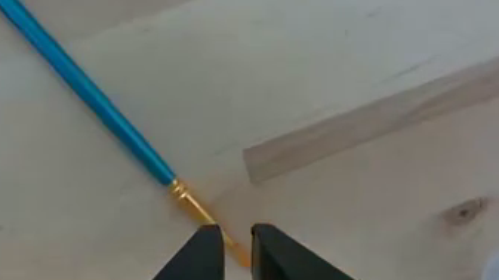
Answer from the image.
The camera is separated from the blue paintbrush at (37, 31) by 12.2 cm.
Lining my fingers up with the blue paintbrush at (37, 31) takes a sideways move of 5.0 cm left.
In the tool frame, the blue paintbrush at (37, 31)'s up/down displacement from the approach line is 4.4 cm up.
